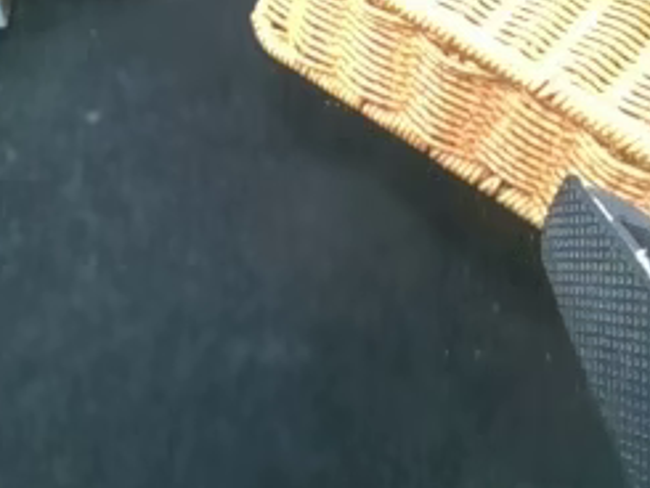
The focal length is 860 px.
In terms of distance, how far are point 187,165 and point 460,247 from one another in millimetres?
107

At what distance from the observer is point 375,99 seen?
34.3cm

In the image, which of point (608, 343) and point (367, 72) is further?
point (367, 72)

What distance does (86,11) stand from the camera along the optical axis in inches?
14.63

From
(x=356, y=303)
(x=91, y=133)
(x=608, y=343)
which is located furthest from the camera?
(x=91, y=133)

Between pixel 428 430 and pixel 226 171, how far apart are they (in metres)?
0.123

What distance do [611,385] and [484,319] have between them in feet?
0.649

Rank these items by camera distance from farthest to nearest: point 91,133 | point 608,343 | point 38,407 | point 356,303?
1. point 91,133
2. point 356,303
3. point 38,407
4. point 608,343

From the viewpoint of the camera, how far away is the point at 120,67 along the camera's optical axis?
35.8 cm

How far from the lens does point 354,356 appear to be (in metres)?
0.303

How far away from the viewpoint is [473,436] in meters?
0.293

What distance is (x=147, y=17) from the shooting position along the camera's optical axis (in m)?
0.373

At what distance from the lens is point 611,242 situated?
11.8cm

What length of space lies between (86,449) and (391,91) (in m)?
0.172

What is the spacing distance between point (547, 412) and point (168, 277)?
0.136 m

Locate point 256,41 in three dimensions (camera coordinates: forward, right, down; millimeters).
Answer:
(370, -30, -87)

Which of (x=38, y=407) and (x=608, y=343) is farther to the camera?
(x=38, y=407)

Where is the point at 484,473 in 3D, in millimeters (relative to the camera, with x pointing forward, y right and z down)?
(287, 49, 73)

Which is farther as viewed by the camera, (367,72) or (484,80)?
(367,72)

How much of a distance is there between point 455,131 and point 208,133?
0.310 feet

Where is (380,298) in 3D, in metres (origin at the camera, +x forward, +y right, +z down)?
(0.315, 0.018, 0.019)

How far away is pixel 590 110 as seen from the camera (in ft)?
0.919

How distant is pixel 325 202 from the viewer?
0.332 metres
